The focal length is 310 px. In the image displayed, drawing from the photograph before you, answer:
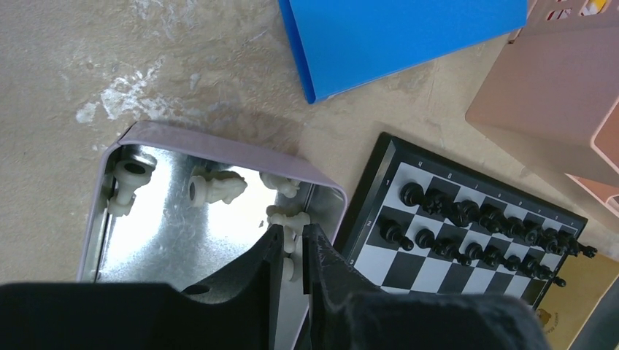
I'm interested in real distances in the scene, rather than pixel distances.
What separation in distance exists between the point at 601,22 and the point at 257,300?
0.24 metres

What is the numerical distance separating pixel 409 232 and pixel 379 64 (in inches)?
4.92

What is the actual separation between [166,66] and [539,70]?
22.9cm

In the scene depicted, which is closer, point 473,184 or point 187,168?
point 187,168

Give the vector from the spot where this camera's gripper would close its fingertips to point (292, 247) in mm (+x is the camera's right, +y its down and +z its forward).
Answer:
(-6, 20, 56)

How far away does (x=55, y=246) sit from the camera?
0.552ft

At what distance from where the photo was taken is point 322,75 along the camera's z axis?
17.2cm

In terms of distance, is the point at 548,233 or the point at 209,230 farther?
the point at 548,233

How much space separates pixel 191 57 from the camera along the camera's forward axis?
0.537 ft

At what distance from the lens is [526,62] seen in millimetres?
214

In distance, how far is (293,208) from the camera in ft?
0.69

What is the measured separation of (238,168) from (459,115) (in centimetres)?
17.1

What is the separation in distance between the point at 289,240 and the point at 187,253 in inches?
2.51

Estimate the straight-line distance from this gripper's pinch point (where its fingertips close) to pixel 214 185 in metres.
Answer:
0.06

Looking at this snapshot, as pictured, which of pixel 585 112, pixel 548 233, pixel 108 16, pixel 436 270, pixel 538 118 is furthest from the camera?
pixel 548 233

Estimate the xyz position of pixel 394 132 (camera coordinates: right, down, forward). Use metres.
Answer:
(0.057, -0.033, 0.223)

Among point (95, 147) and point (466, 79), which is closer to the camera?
point (95, 147)

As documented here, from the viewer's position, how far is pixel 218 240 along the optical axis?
199 mm

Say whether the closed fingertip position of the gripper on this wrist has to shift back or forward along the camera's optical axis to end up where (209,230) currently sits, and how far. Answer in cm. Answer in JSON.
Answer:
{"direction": "forward", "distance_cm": 4.6}

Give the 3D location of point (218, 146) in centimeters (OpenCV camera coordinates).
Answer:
(-4.8, -1.6, 15.6)

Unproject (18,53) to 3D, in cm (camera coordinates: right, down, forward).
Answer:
(-13.2, -5.5, 13.9)

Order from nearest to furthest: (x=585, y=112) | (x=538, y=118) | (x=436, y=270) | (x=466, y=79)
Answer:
(x=585, y=112) → (x=538, y=118) → (x=466, y=79) → (x=436, y=270)

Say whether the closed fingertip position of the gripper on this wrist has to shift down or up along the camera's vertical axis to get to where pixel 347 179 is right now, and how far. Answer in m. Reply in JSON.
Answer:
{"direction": "up", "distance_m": 0.024}

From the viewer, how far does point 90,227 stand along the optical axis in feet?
0.45

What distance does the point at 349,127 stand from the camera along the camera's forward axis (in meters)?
0.21

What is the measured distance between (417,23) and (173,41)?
13.7cm

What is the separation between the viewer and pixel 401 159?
21.3 cm
